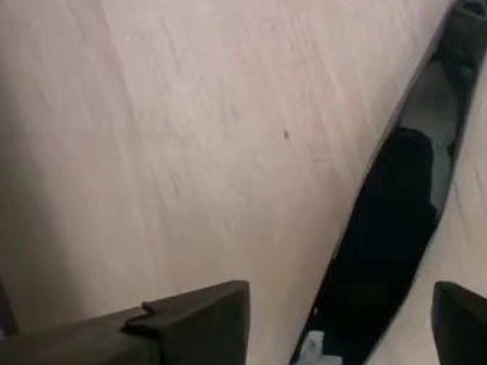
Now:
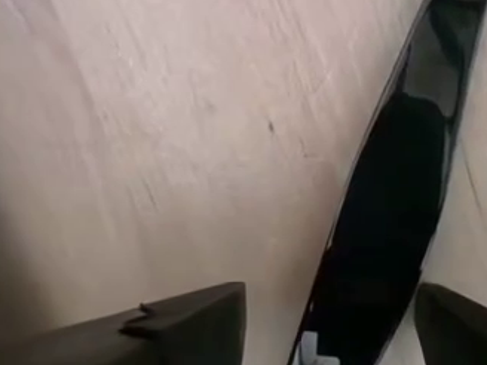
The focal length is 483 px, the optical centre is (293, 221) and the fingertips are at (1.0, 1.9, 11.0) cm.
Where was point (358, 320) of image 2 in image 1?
[357, 317]
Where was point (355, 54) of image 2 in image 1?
[362, 76]
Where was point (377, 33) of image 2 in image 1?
[383, 60]
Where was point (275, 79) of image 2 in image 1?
[293, 93]
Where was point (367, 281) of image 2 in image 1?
[364, 278]
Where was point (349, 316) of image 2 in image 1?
[350, 314]
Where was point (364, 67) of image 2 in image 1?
[370, 88]
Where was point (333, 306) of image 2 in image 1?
[335, 306]
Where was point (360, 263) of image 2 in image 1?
[361, 265]
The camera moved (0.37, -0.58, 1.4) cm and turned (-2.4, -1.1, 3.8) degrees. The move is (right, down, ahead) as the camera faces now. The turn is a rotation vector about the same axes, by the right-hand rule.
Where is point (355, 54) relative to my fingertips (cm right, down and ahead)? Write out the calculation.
Match in image 1: (362, 76)
Lens distortion: small
Without the rotation = (362, 76) rotated by (2.4, 1.1, -3.8) degrees = (362, 49)
Disparity in x = 362 - 355 = 7 px, too small to triangulate
Estimated depth ≈ 9.6 cm
Right of the camera = (x - centre x) · depth / focal length = (355 - 293) · 9.6 / 483 = 1.2 cm
Down from the camera = (y - centre y) · depth / focal length = (54 - 221) · 9.6 / 483 = -3.3 cm
From the fingertips = (right, down, depth) - fingertips = (1.2, -3.3, 9.6) - (1.0, 1.9, 11.0) = (0.2, -5.2, -1.4) cm
Between the fingers? no
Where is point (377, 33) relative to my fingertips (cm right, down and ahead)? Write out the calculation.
Match in image 1: (383, 60)
Lens distortion: small
Without the rotation = (383, 60) rotated by (2.4, 1.1, -3.8) degrees = (382, 31)
Disparity in x = 382 - 377 = 5 px, too small to triangulate
Estimated depth ≈ 9.5 cm
Right of the camera = (x - centre x) · depth / focal length = (377 - 293) · 9.5 / 483 = 1.7 cm
Down from the camera = (y - centre y) · depth / focal length = (33 - 221) · 9.5 / 483 = -3.7 cm
From the fingertips = (right, down, depth) - fingertips = (1.7, -3.7, 9.5) - (1.0, 1.9, 11.0) = (0.7, -5.6, -1.5) cm
Between the fingers? no
